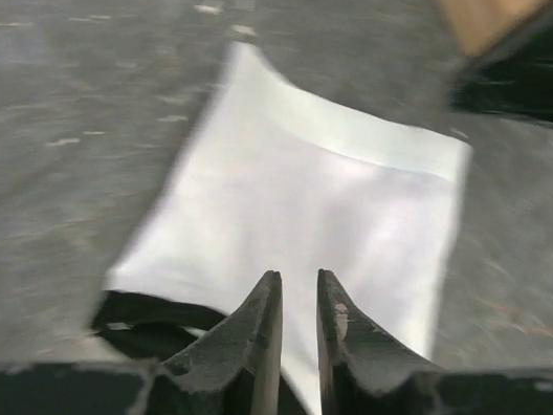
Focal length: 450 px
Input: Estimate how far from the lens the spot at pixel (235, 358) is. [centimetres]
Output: Approximately 7.9 cm
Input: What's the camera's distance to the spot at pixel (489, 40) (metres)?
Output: Approximately 0.293 m
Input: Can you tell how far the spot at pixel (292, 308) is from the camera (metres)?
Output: Approximately 0.260 m
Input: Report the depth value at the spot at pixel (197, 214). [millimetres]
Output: Approximately 262 mm
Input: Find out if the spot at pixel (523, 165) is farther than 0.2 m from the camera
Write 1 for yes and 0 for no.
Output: 1
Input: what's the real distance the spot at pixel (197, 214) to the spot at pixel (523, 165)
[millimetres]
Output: Approximately 228 mm
